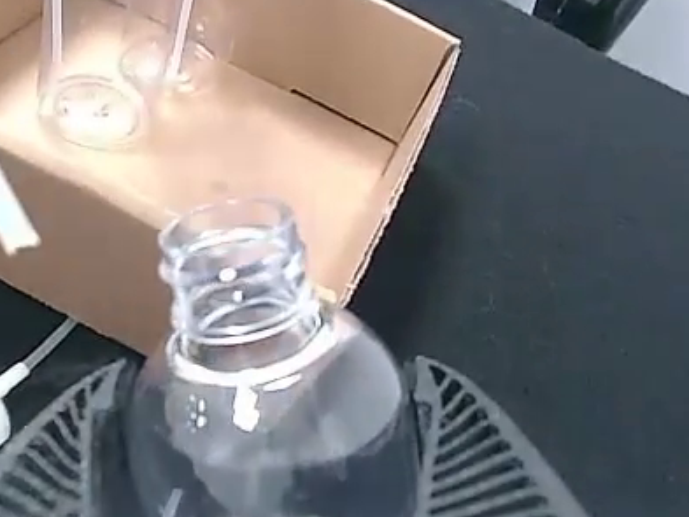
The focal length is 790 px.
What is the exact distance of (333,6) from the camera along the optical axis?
29.0 cm

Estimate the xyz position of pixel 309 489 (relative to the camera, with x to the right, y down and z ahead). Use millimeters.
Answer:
(-5, 30, 102)

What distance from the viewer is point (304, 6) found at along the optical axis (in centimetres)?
29.2

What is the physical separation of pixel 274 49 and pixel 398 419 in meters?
0.225

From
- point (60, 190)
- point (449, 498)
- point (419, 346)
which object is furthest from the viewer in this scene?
point (419, 346)

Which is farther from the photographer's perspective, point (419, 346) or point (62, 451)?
point (419, 346)

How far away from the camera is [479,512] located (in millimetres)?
94

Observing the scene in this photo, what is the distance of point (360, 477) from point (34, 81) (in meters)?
0.223

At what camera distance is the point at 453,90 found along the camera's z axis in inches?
14.09

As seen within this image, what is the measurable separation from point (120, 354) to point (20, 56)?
130 mm

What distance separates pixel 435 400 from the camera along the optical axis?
0.378 ft

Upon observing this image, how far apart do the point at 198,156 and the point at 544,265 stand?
13.4 centimetres

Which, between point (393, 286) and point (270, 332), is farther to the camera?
point (393, 286)

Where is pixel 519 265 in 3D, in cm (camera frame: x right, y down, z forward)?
(6.4, 0.3, 29.9)

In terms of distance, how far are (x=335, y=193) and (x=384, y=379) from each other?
0.608 feet

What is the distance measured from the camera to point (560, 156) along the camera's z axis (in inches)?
13.90

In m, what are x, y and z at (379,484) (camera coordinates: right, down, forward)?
(0.005, 0.030, 0.106)

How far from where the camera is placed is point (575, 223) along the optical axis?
1.075 ft

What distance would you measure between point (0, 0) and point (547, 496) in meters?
0.252

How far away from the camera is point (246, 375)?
0.330 ft

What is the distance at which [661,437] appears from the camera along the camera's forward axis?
0.890 ft

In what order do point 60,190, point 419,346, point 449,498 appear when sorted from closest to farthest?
point 449,498 → point 60,190 → point 419,346

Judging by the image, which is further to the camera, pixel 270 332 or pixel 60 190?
pixel 60 190
